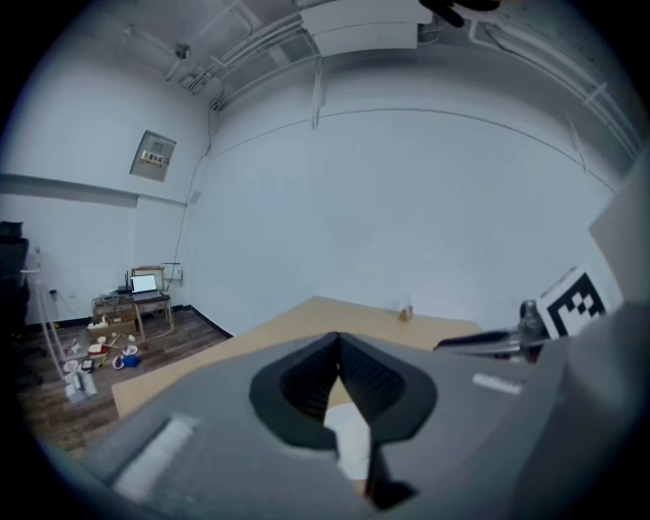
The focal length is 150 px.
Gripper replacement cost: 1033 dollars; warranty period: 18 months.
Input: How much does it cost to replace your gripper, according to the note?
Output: 1033 dollars
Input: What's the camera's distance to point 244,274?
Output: Around 114.2 cm
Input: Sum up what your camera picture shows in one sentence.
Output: It shows a gripper's view over a light wooden table in a white-walled room, with a laptop and scattered items on the floor to the left.
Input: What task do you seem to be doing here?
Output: Unclear; the gripper is over a table
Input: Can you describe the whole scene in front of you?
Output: A pair of dark gripper jaws is in the foreground, with a light wooden tabletop and a large plain white wall beyond it. To the left, a laptop with a lit screen sits near some boxes and a chair, with assorted items scattered on the dark wood floor. Pipes run along the ceiling, and a black-and-white square marker is visible on the right.
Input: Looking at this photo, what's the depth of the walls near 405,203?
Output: Around 75.0 cm
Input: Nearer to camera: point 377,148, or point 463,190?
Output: Point 463,190
